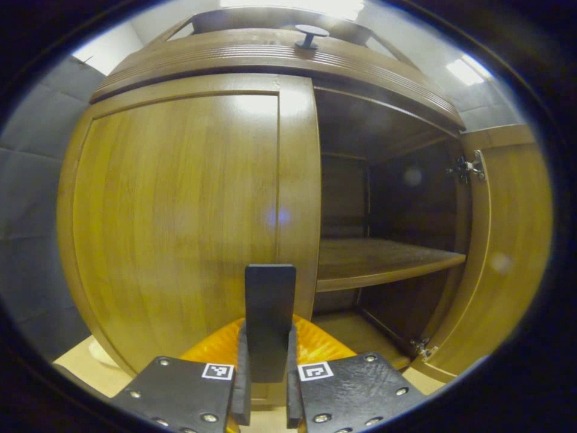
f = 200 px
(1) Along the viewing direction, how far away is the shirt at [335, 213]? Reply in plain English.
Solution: I don't see any shirt in this image.
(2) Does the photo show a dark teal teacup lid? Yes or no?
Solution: no
